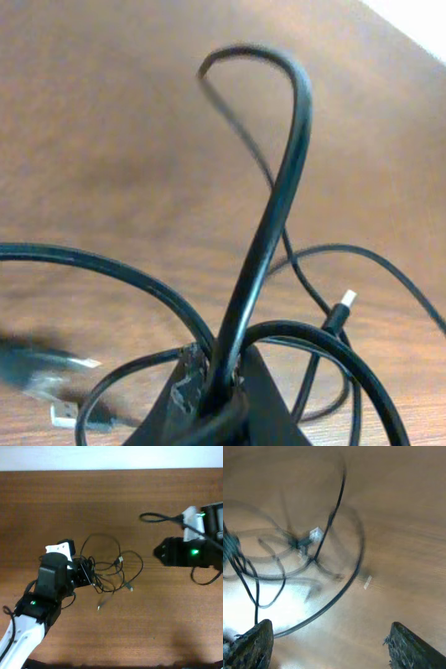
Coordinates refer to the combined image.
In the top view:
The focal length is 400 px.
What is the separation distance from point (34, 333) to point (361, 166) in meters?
0.336

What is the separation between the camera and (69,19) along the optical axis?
265 millimetres

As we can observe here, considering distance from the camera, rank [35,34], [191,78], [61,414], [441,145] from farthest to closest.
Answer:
[441,145], [191,78], [35,34], [61,414]

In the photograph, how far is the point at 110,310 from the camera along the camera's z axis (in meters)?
0.232

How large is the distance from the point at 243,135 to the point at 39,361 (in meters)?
0.217

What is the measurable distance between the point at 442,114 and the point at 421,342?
342 millimetres

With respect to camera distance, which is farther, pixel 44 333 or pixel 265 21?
pixel 265 21

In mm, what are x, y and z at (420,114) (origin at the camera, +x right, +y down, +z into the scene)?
(260, -143, 522)

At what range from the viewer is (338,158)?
0.393 meters

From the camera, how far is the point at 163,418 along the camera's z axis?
64 millimetres

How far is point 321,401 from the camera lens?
0.303 meters

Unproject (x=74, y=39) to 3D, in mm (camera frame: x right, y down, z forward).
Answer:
(-97, -119, 264)

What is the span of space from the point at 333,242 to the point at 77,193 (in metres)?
0.222

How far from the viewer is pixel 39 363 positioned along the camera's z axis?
8.06 inches

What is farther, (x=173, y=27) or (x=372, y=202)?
(x=372, y=202)

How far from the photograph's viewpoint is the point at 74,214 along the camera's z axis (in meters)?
0.234

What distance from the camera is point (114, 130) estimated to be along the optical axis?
263 millimetres

